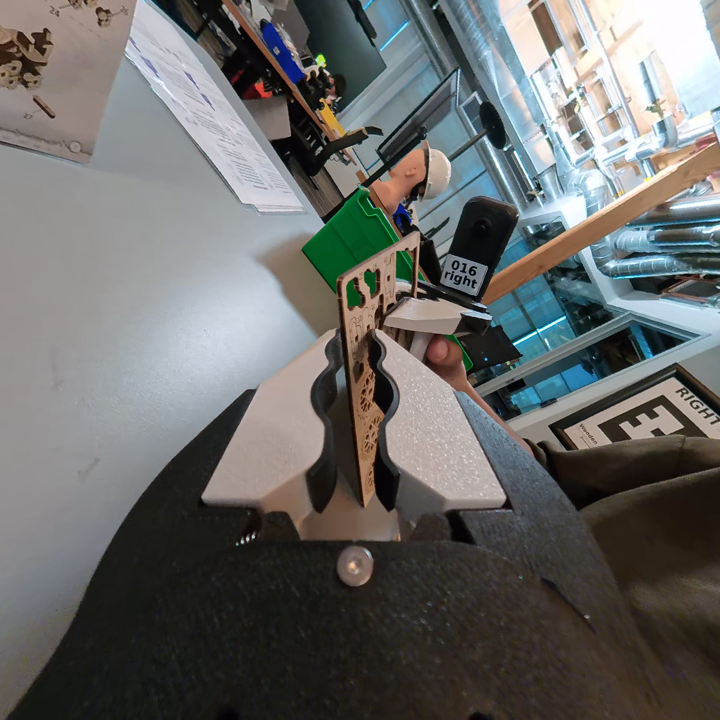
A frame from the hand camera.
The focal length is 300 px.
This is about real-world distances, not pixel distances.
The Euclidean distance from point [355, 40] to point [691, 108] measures 4771 millimetres.
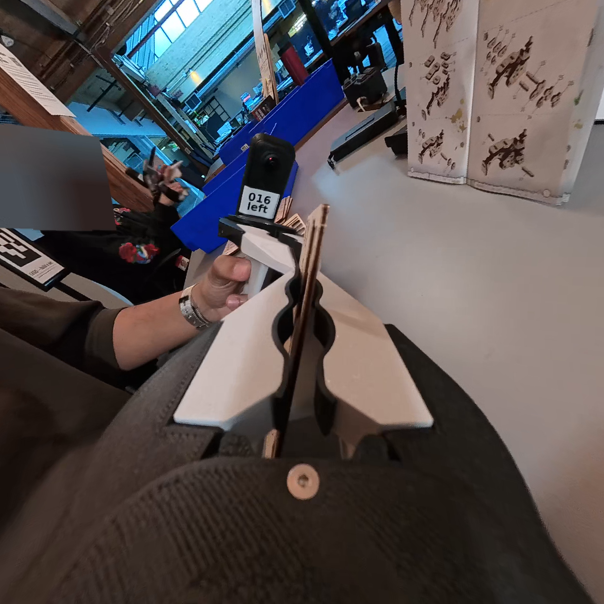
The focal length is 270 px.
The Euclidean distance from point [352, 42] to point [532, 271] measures 3529 millimetres.
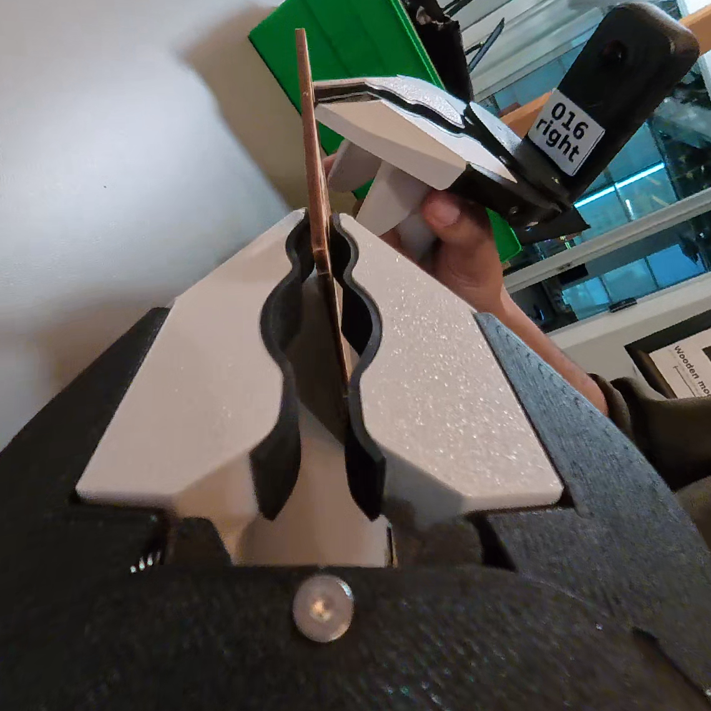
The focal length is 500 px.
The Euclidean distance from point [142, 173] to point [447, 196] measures 129 millimetres.
